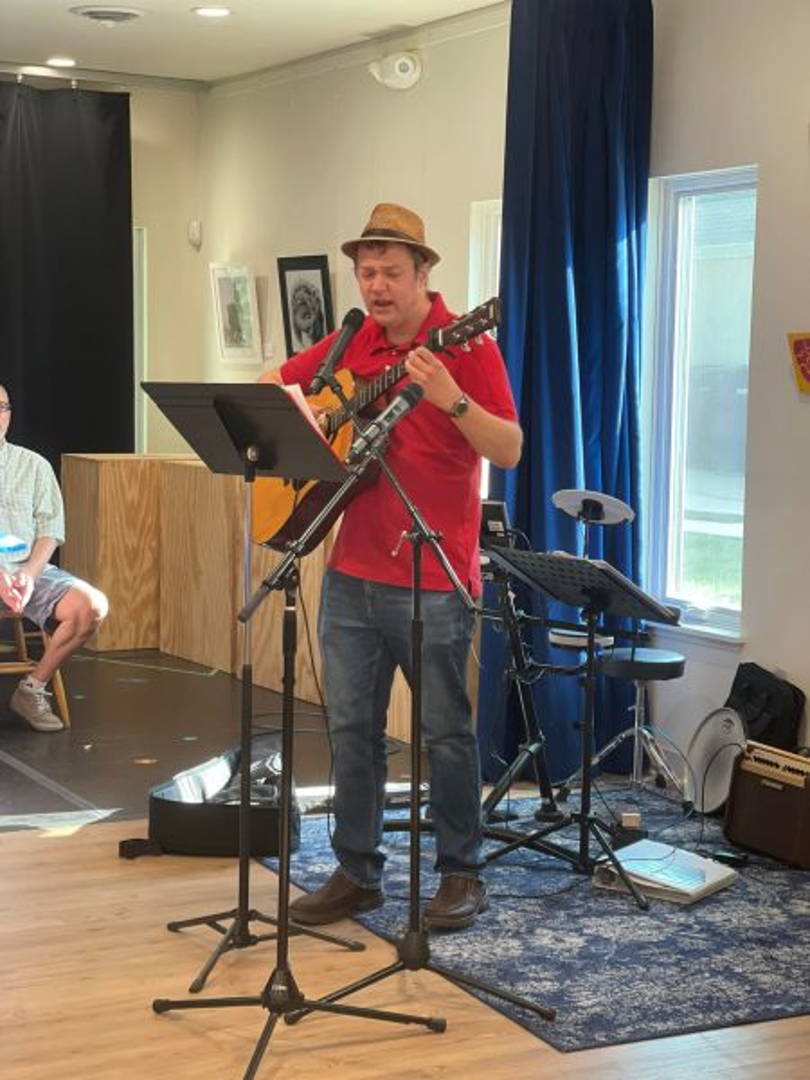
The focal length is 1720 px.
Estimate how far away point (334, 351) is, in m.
3.516
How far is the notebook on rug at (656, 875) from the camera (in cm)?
449.6
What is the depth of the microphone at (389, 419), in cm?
330.5
